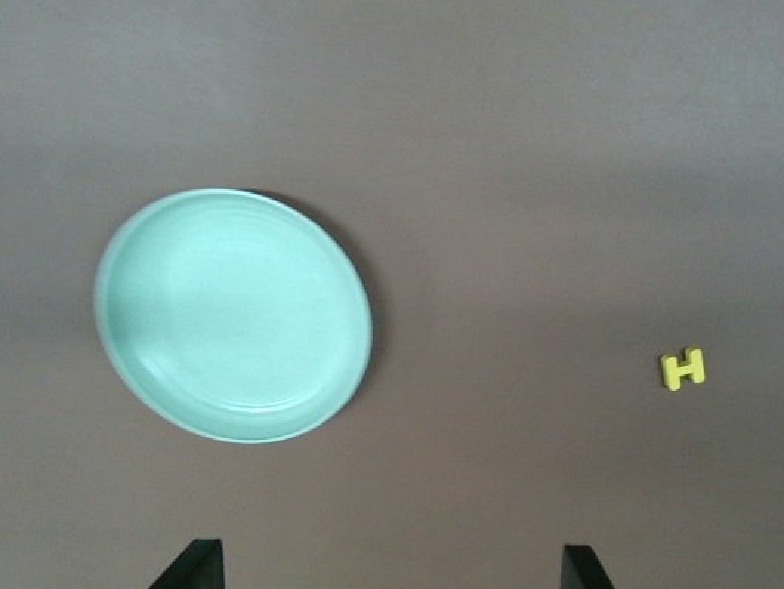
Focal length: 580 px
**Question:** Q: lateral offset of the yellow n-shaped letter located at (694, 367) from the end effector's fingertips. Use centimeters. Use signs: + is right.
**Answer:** 22.7

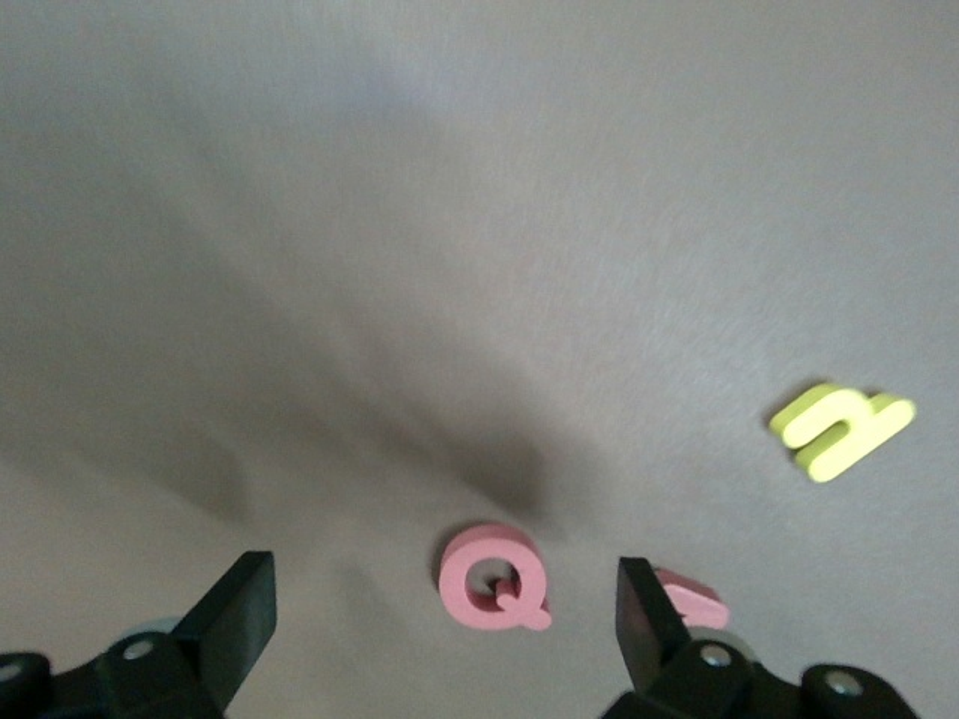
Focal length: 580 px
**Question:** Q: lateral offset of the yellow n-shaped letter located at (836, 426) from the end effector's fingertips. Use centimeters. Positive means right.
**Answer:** 11.4

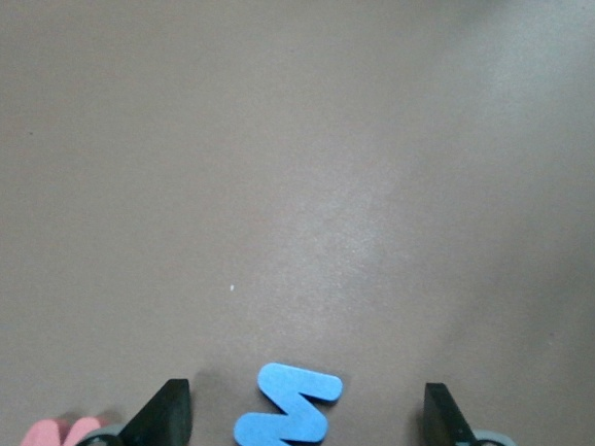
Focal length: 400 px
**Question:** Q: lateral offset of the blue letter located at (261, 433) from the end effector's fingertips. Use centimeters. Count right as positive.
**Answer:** -1.5

